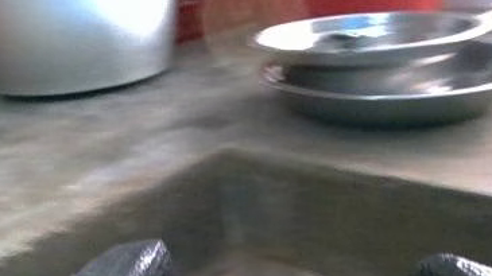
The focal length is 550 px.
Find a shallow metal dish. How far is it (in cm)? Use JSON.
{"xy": [333, 39], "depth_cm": 44.3}
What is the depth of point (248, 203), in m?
0.353
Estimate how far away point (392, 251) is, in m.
0.300
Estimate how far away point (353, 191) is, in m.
0.298
